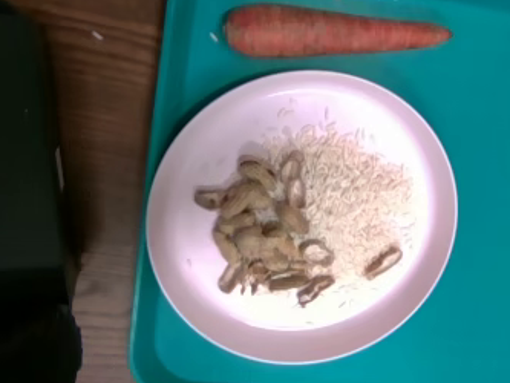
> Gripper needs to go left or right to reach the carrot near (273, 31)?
left
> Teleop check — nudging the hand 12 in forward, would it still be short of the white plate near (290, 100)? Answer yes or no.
No
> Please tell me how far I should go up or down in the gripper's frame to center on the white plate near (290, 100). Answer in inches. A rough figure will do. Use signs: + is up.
-1
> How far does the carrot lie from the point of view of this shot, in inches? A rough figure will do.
10
